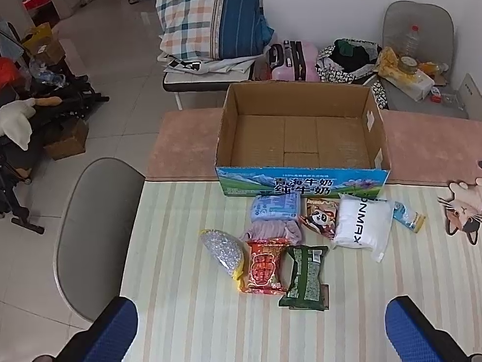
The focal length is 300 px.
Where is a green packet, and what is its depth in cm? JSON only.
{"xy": [303, 279], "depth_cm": 51.3}
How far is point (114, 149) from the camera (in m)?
1.697
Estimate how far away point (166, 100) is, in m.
1.869
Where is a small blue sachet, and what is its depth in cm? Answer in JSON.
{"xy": [408, 214], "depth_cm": 58.8}
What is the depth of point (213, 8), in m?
1.110
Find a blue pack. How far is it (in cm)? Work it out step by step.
Location: (275, 207)
Edges: (251, 207), (299, 206)
Size in the image = sqrt((299 - 251)^2 + (207 - 206)^2) = 48 px
True size ≈ 9.4 cm
Distance = focal length * true size / size in the image = 300 * 9.4 / 48 = 58.8 cm
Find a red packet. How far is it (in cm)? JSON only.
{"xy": [264, 267], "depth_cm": 53.1}
